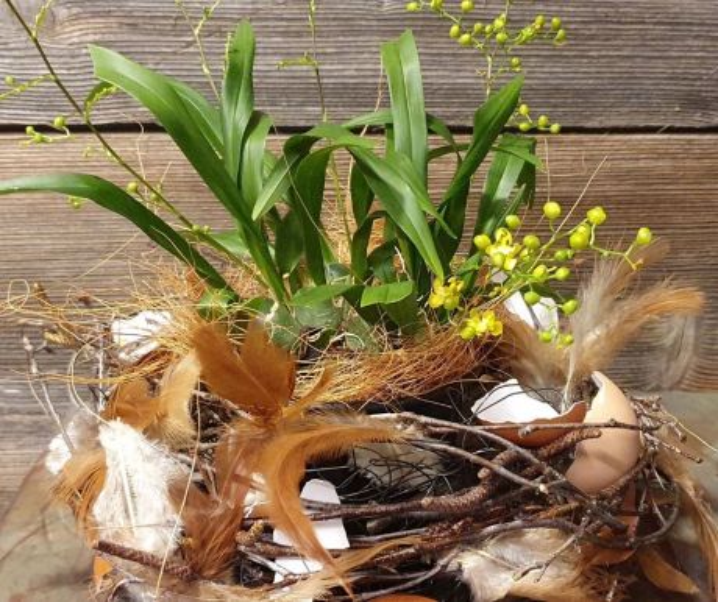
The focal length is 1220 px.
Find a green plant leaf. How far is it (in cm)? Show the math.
Pixel: (191, 147)
Opposite edges: (97, 47), (284, 293)
Apparent size = sqrt((284 - 97)^2 + (293 - 47)^2) = 309 px
Real size: about 13.8 cm
Depth = focal length * real size / apparent size = 1220 * 13.8 / 309 = 54.5 cm
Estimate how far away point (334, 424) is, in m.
0.53
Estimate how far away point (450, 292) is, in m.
0.53
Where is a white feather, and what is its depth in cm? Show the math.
Pixel: (136, 492)
Opposite edges: (124, 423), (147, 551)
Apparent size = sqrt((147 - 124)^2 + (551 - 423)^2) = 130 px
Real size: about 5.8 cm
Depth = focal length * real size / apparent size = 1220 * 5.8 / 130 = 54.4 cm
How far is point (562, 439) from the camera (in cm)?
54.7
